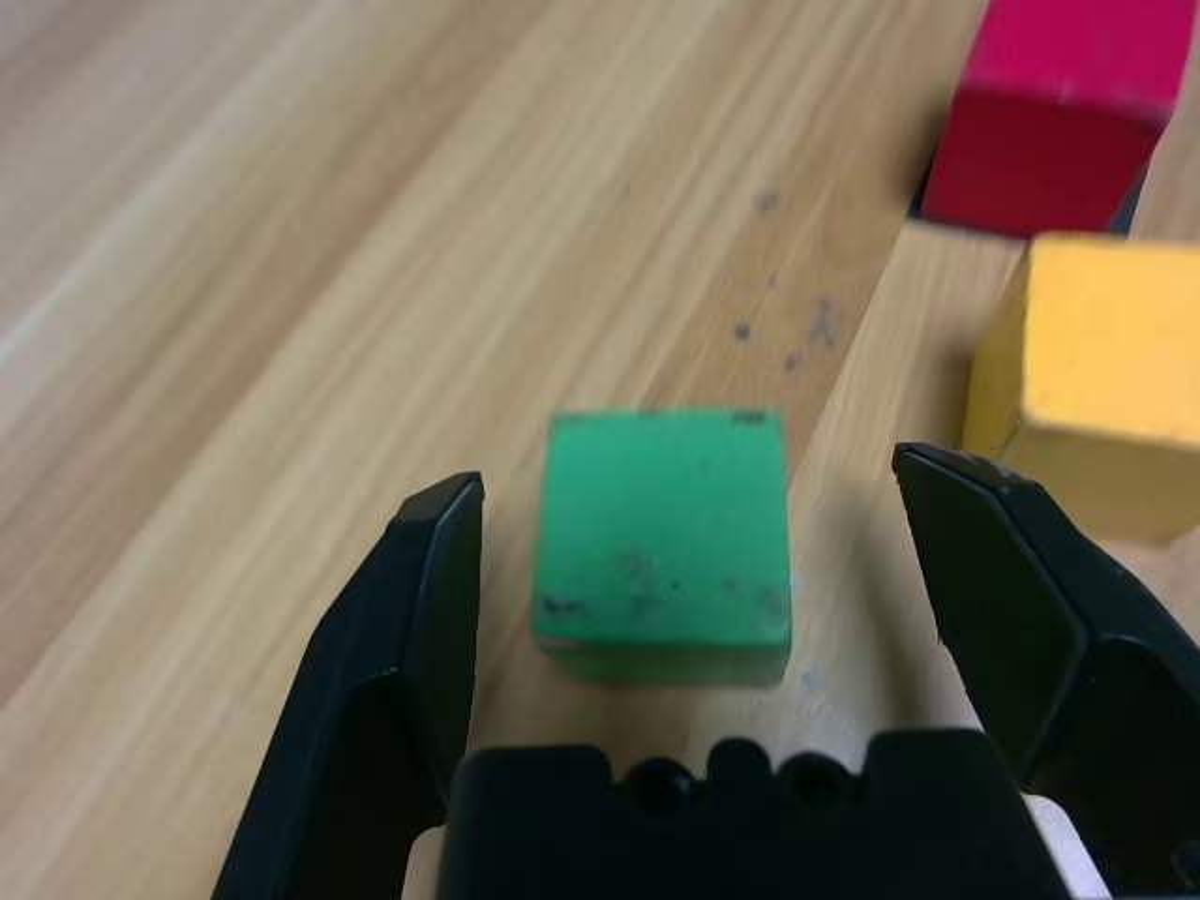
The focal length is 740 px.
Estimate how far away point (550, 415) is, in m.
0.183
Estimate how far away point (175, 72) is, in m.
0.279
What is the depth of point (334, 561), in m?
0.170
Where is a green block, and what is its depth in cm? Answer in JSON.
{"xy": [660, 546], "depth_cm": 12.2}
